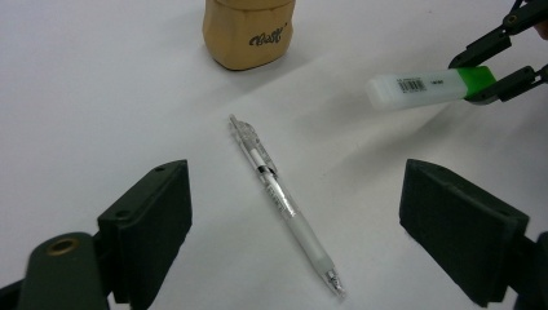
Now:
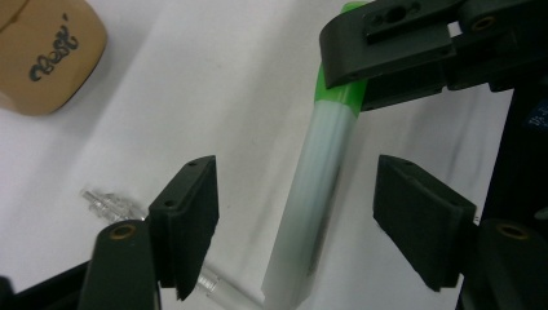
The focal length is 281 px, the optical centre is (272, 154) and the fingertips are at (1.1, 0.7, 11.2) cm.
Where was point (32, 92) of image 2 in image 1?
[243, 50]
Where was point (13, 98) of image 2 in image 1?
[231, 47]
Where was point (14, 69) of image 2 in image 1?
[250, 31]
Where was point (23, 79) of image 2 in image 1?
[246, 40]
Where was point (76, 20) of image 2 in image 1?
[286, 29]
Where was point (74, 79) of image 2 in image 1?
[261, 59]
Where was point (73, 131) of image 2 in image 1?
[239, 86]
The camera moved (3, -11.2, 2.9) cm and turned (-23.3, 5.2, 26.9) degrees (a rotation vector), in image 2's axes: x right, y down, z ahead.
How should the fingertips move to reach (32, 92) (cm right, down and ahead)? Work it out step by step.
Match in image 1: (243, 50)
Lens distortion: small
Without the rotation = (243, 50) rotated by (23.3, -5.2, -26.9) degrees = (117, -70)
Parallax in y = -70 - 92 = -162 px
Pixels from centre = -70 - 154 = -224 px
Depth = (focal length * move down - pixels from centre * move ahead) / parallax = (281 * (-11.2) - (-224) * 2.9) / (-162) = (-3147.2 - (-649.6)) / (-162) = -2497.6 / (-162) = 15.4 cm
Right of the camera: about -13.3 cm
Down from the camera: about -3.5 cm
Offset = (right, down, depth) - fingertips = (-13.3, -3.5, 15.4) - (1.1, 0.7, 11.2) = (-14.4, -4.2, 4.2) cm
Between the fingers? no
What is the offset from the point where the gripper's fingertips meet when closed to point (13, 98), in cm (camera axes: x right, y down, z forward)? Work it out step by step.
Match in image 1: (231, 47)
Lens distortion: small
Without the rotation = (231, 47) rotated by (23.3, -5.2, -26.9) degrees = (100, -68)
Parallax in y = -68 - 98 = -166 px
Pixels from centre = -68 - 154 = -222 px
Depth = (focal length * move down - pixels from centre * move ahead) / parallax = (281 * (-11.2) - (-222) * 2.9) / (-166) = (-3147.2 - (-643.8)) / (-166) = -2503.4 / (-166) = 15.1 cm
Right of the camera: about -14.1 cm
Down from the camera: about -3.0 cm
Offset = (right, down, depth) - fingertips = (-14.1, -3.0, 15.1) - (1.1, 0.7, 11.2) = (-15.2, -3.7, 3.9) cm
Between the fingers? no
